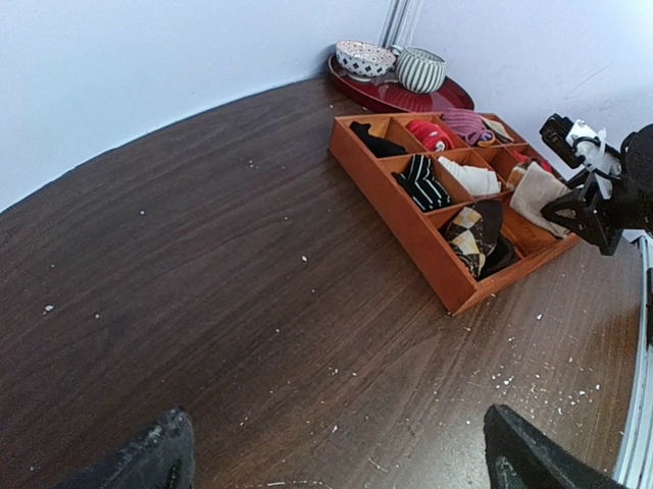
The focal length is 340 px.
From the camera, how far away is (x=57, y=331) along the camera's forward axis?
0.737 feet

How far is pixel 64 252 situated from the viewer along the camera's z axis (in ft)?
0.886

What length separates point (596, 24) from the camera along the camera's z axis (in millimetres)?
405

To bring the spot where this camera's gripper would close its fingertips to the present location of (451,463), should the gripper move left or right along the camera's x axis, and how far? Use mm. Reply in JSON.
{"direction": "right", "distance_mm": 93}

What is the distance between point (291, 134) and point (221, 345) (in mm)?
304

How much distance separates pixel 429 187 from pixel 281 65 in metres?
0.359

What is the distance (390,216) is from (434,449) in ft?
0.778

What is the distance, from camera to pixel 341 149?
0.414 metres

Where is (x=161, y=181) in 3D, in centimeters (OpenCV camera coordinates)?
(-19.8, -8.3, 35.1)

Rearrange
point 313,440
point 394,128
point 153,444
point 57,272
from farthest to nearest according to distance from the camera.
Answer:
point 394,128
point 57,272
point 313,440
point 153,444

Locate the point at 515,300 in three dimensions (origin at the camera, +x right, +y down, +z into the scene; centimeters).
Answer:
(20.4, 5.2, 35.2)

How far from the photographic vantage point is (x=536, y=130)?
61.1 centimetres

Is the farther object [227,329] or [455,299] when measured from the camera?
[455,299]

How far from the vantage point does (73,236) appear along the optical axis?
28.2 cm

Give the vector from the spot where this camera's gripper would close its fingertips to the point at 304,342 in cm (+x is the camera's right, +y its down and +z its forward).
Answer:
(-2.7, 2.1, 18.2)

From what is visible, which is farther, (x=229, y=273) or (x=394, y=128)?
(x=394, y=128)

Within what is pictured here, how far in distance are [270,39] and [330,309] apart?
1.440ft

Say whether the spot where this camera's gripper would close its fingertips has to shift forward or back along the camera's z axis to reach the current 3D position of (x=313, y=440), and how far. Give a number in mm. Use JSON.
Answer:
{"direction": "forward", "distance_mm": 136}

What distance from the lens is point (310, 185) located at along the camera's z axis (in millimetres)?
391

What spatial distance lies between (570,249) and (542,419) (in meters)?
0.284

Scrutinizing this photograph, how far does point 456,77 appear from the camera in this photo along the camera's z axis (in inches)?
26.34

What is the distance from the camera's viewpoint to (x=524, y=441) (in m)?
0.069

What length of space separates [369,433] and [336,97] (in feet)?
1.664

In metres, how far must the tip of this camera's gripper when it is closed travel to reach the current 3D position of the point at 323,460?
0.162

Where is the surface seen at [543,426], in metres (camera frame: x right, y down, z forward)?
(0.201, 0.167, 0.263)

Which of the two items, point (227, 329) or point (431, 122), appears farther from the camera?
point (431, 122)

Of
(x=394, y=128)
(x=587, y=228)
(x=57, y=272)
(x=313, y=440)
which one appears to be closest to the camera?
(x=313, y=440)
